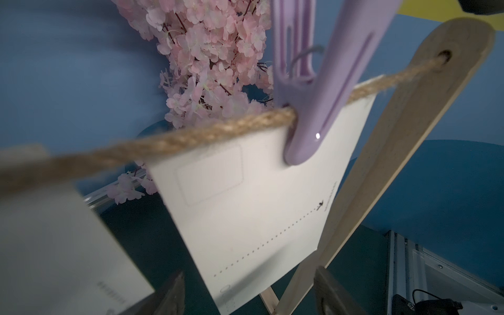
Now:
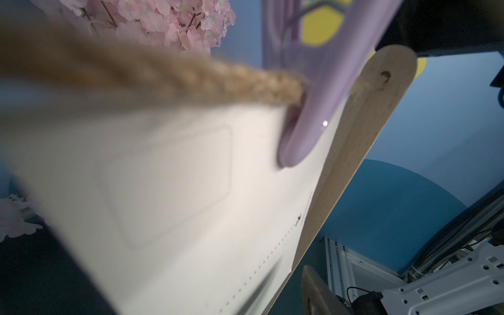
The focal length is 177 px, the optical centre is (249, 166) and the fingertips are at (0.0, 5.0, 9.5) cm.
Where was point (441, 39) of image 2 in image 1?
out of view
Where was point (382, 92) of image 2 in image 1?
[439, 74]
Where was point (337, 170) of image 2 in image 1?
[382, 160]
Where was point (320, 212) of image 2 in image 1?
[362, 202]
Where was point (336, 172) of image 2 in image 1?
[380, 162]
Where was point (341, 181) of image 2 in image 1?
[386, 172]
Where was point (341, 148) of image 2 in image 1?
[388, 137]
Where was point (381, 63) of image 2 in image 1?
[440, 42]
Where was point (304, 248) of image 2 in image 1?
[346, 234]
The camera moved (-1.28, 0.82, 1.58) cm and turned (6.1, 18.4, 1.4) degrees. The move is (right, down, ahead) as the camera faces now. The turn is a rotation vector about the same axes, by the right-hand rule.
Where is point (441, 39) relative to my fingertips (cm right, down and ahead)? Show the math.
In image 1: out of view, so can't triangulate
Depth ≈ 9.7 cm
Right of the camera ≈ 10.5 cm
Down from the camera ≈ -6.6 cm
From the fingertips = (right, down, depth) - fingertips = (10.5, -6.6, 9.7) - (0.0, 5.0, 9.5) = (10.5, -11.6, 0.2) cm
Between the fingers? no
